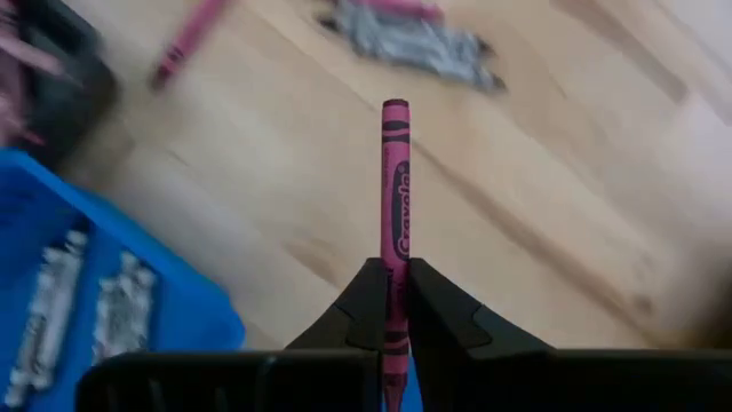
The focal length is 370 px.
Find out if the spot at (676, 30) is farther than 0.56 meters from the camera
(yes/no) no
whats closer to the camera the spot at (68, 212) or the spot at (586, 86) the spot at (68, 212)
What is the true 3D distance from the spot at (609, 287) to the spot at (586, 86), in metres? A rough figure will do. around 0.12 meters
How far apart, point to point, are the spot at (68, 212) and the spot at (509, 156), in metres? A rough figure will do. around 0.23 meters
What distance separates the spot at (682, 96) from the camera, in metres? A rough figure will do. around 0.23 meters
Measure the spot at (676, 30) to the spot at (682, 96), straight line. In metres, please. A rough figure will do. around 0.04 meters
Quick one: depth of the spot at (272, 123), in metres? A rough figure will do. around 0.20 meters
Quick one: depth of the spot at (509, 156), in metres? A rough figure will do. around 0.22 meters
